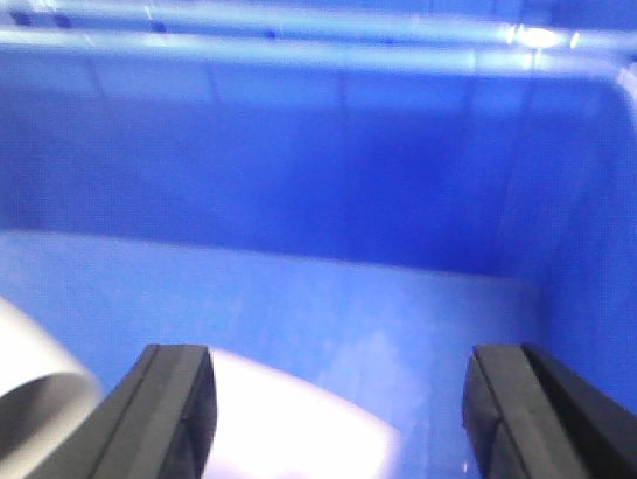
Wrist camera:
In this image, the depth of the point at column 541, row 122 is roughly 0.290m.
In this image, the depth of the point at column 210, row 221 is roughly 0.394m.
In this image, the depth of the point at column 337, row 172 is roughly 0.339m.
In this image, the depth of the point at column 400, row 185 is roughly 0.338m.
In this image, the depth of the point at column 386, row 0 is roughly 0.612m.
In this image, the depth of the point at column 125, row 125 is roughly 0.342m.
